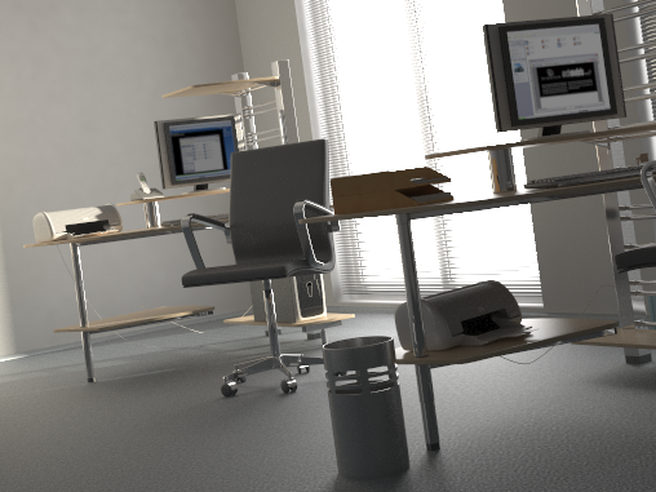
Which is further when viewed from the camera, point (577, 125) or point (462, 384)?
point (577, 125)

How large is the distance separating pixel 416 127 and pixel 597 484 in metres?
4.34

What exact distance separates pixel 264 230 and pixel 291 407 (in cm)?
102

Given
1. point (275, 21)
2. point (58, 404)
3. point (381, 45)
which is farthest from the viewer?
point (275, 21)

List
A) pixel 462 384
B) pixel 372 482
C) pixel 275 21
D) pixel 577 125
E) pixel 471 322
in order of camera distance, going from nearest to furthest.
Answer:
pixel 372 482 → pixel 471 322 → pixel 462 384 → pixel 577 125 → pixel 275 21

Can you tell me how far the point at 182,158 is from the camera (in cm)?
627

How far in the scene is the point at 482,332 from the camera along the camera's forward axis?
371cm

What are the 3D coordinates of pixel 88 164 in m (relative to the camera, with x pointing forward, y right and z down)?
(7.67, -1.62, -0.55)

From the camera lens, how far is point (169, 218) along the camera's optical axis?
26.2ft

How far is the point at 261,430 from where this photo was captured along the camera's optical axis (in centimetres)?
409

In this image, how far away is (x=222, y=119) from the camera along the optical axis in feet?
21.0

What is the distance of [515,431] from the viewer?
3594 millimetres

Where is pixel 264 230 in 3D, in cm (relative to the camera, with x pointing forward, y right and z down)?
(520, -29, -7)

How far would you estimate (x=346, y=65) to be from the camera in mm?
7572

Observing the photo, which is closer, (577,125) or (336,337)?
(577,125)

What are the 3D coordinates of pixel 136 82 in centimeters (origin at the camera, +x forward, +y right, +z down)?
(787, -133, -114)

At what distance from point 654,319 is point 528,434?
169 cm

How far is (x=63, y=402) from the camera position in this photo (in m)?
5.30

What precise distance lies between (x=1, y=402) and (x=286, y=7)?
3.50 metres

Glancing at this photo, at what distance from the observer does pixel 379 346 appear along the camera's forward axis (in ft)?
10.6

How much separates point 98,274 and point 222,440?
3900 mm

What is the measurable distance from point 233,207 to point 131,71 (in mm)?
2919

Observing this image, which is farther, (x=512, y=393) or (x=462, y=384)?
(x=462, y=384)
